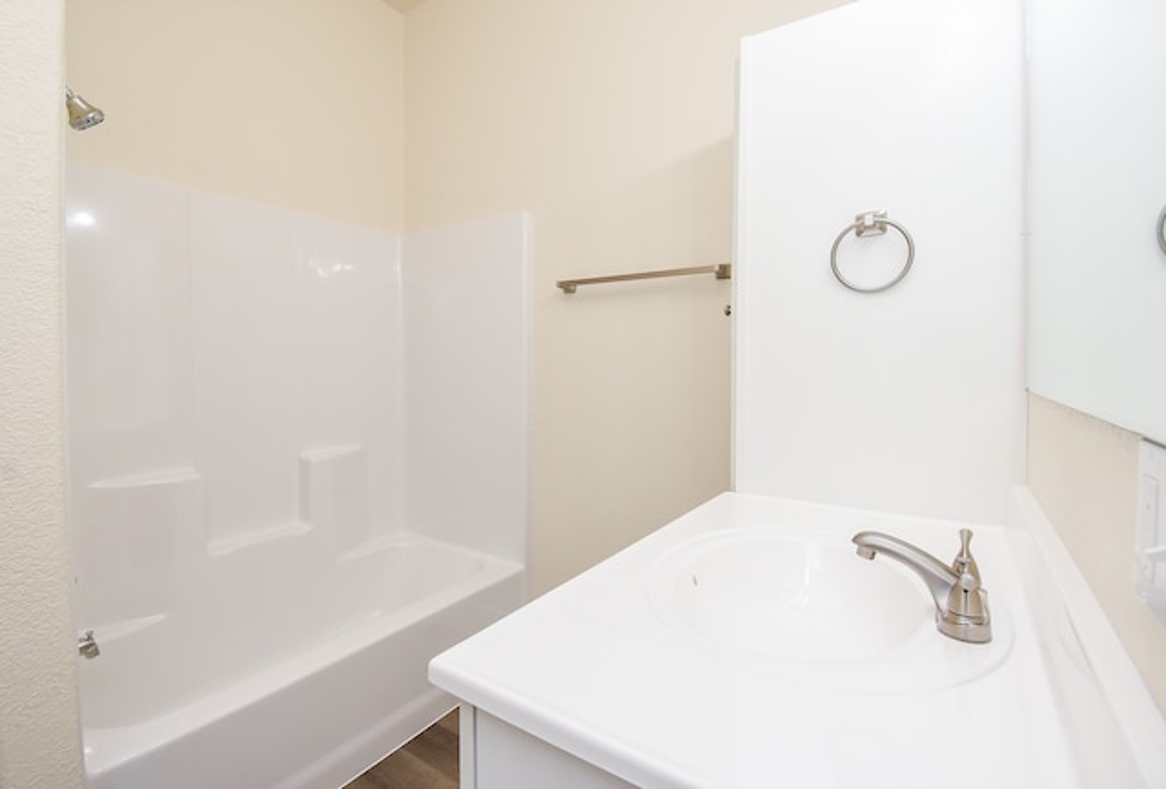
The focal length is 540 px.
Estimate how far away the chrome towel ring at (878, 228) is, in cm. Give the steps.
Opposite edges: (829, 252), (916, 252)
Real size ≈ 16.3 cm
Size in pixels = 916 - 829 = 87 px
Distance = focal length × real size / size in pixels = 540 × 16.3 / 87 = 101.2 cm
